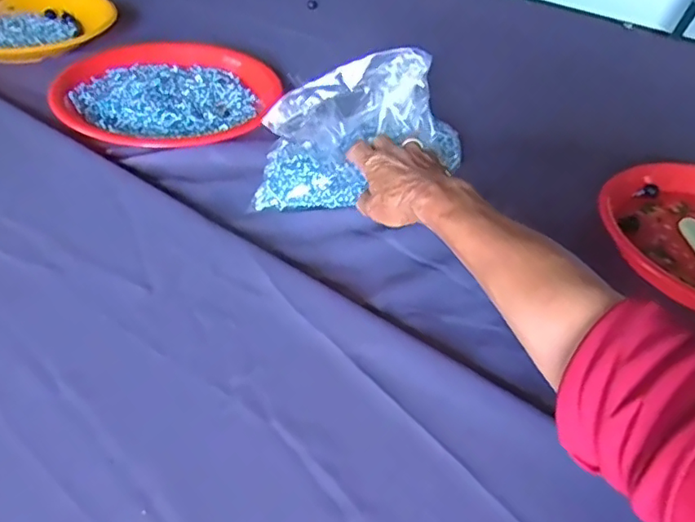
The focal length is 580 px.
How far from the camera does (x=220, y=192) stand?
1.915 feet

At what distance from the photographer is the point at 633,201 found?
625 mm

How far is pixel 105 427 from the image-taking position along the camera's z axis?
1.191ft

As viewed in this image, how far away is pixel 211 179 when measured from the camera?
0.60m

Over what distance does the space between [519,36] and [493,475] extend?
3.317 feet

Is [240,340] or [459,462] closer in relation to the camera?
[459,462]

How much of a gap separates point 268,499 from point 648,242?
443mm

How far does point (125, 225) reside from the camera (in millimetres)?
504

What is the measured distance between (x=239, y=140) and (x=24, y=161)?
21.2cm

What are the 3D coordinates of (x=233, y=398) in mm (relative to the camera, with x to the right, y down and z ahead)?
(-76, 92, 387)

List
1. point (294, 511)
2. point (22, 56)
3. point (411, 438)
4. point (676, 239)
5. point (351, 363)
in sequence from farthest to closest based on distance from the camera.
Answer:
point (22, 56) → point (676, 239) → point (351, 363) → point (411, 438) → point (294, 511)

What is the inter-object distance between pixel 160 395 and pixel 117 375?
3.5 centimetres

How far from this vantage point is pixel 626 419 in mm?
268

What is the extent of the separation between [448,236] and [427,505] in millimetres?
179

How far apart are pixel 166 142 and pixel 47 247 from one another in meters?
0.19

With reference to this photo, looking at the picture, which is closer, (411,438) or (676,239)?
(411,438)

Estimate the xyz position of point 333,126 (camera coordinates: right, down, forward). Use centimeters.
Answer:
(-1.5, -13.8, 59.0)

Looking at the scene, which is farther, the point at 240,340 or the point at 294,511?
the point at 240,340

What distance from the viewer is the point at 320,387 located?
0.40 meters

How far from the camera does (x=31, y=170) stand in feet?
1.83

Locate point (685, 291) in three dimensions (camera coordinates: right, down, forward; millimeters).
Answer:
(291, 26, 497)

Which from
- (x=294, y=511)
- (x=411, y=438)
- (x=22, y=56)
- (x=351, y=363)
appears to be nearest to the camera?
(x=294, y=511)

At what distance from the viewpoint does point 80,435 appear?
35.7cm
